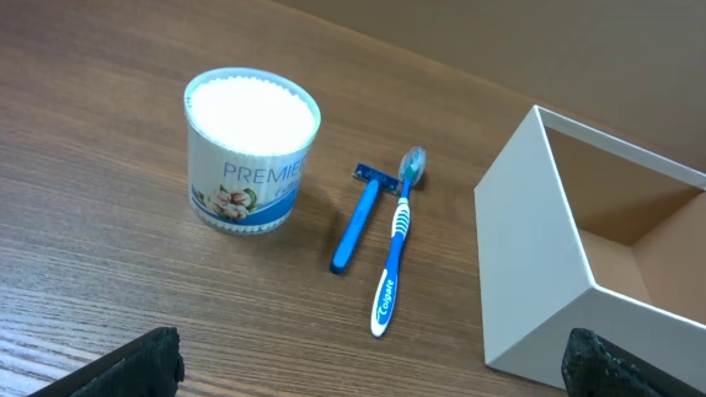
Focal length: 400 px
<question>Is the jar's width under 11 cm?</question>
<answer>Yes</answer>
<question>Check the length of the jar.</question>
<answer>10.9 cm</answer>
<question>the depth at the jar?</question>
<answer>22.2 cm</answer>
